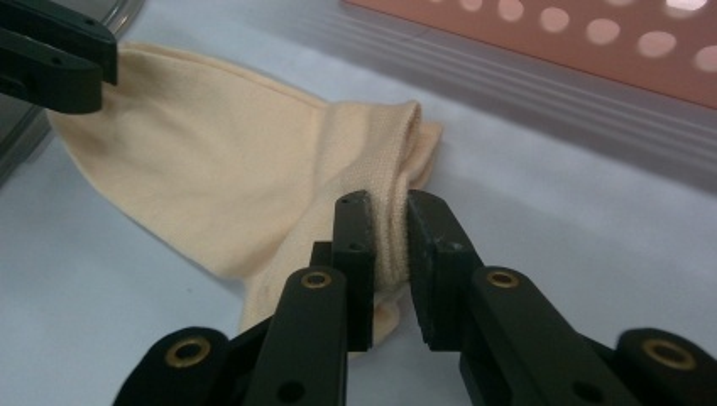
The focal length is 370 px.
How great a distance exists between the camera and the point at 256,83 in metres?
0.166

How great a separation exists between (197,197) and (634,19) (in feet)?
0.538

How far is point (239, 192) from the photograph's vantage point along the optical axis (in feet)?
0.483

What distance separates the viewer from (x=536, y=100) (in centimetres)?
13.8

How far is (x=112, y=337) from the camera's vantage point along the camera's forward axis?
0.150 m

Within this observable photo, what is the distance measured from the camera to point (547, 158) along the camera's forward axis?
0.130m

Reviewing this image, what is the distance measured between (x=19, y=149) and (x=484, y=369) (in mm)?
254

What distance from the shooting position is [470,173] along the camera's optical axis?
13.5cm

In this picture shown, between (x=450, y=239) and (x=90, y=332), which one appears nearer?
(x=450, y=239)

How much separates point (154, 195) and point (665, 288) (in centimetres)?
19.2

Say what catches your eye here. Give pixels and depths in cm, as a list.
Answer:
- sock (210, 170): 15.8 cm

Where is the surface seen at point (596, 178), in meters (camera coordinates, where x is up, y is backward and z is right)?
(0.009, -0.124, 0.081)

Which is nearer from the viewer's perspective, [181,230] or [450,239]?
[450,239]

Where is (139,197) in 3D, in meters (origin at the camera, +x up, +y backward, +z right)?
(0.003, -0.164, -0.098)

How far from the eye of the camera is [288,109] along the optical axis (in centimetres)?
15.8

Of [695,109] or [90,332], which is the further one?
[90,332]

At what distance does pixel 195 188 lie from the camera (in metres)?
0.157

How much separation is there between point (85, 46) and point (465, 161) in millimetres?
150
